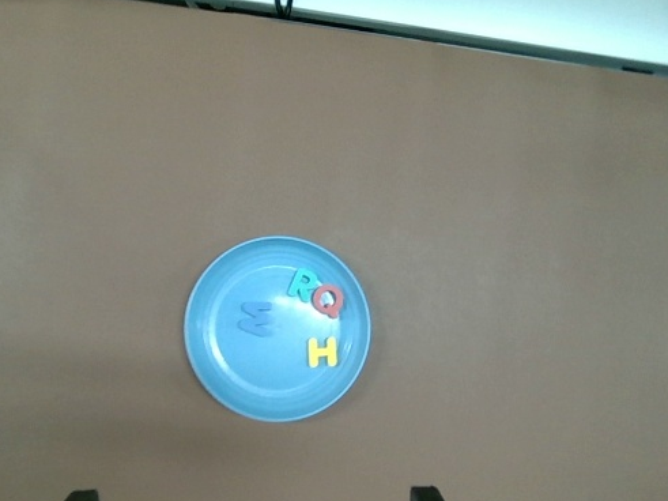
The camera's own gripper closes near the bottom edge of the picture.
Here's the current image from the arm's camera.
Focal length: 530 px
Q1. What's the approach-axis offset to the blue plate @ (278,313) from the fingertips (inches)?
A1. 16.4 in.

